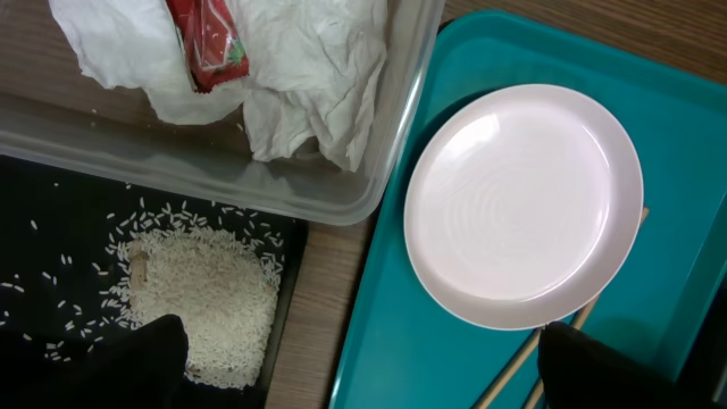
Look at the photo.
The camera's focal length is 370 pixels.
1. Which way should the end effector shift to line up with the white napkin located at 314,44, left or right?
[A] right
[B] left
[B]
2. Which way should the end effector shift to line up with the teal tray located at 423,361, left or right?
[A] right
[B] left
[A]
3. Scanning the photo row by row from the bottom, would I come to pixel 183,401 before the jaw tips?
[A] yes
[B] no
[A]
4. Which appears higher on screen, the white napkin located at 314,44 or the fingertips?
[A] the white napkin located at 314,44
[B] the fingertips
[A]
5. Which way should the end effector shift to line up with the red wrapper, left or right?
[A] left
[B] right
[A]
